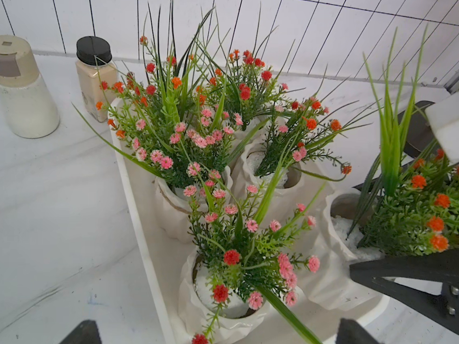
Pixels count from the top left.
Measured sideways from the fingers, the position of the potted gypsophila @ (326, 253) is 96 millimeters right.
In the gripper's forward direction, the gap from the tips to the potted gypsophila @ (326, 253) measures 118 millimeters.
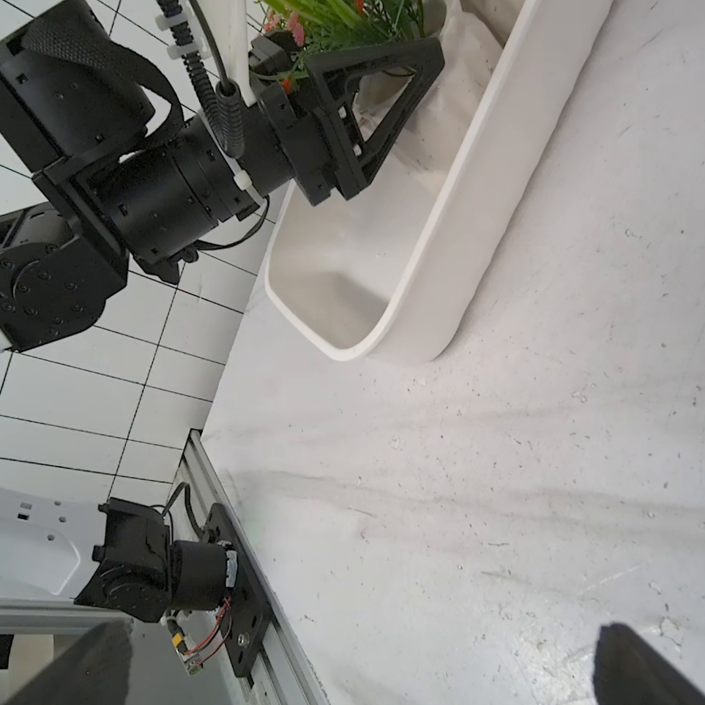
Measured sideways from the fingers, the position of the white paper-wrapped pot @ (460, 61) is 56 millimeters right.
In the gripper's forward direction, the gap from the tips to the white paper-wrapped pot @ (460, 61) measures 267 millimeters.
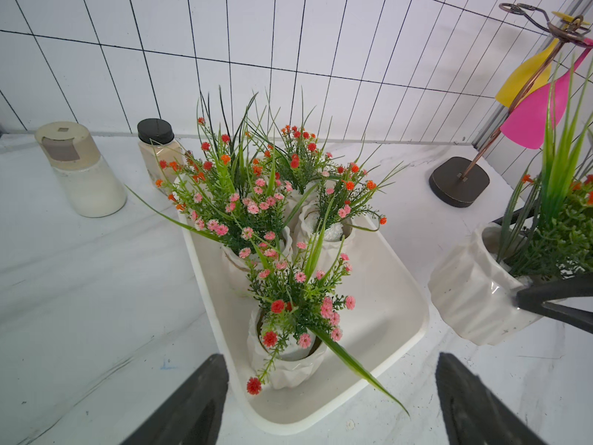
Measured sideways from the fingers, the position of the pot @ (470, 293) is 129 millimeters right.
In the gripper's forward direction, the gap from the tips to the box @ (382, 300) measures 236 millimeters.
